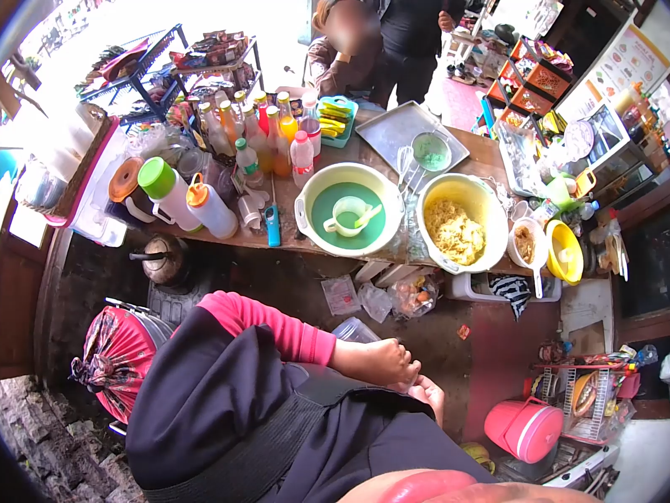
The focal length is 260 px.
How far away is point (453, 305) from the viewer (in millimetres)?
1385

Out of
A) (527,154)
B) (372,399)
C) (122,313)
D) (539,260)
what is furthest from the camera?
(527,154)

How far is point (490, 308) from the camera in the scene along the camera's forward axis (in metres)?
1.379

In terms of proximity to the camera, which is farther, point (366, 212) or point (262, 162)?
point (262, 162)

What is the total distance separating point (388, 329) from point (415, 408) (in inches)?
45.65

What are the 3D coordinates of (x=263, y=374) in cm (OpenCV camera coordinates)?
(-6.4, 10.9, 20.4)

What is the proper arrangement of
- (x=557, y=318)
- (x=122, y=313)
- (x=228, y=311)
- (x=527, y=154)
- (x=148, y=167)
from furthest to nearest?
(x=557, y=318)
(x=527, y=154)
(x=122, y=313)
(x=148, y=167)
(x=228, y=311)

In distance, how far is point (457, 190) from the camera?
0.776 metres

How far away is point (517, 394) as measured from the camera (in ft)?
3.949

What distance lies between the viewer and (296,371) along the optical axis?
253 millimetres

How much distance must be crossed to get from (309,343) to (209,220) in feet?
1.512

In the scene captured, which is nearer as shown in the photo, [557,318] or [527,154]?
[527,154]

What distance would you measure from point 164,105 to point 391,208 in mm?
776

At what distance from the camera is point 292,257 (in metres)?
1.387

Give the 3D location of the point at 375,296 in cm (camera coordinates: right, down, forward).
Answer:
(21.8, 24.6, 137.5)

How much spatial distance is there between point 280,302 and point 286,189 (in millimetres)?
779

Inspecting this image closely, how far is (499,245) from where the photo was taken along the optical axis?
65.5 cm

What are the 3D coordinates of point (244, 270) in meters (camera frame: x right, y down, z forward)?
(-0.490, 0.104, 1.346)

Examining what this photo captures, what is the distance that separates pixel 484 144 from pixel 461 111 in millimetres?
1254

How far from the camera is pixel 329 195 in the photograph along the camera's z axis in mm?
746

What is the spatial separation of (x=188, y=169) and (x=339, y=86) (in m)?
0.610

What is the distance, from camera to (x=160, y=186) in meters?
0.505

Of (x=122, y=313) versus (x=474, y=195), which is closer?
(x=122, y=313)
